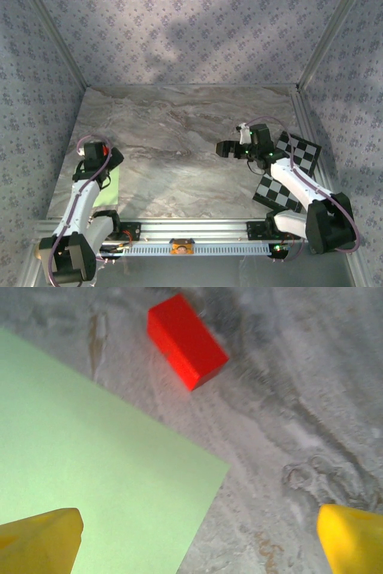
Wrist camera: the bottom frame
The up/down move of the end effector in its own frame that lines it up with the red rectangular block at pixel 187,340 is 0.06 m up.
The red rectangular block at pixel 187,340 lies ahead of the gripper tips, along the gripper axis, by 0.11 m.
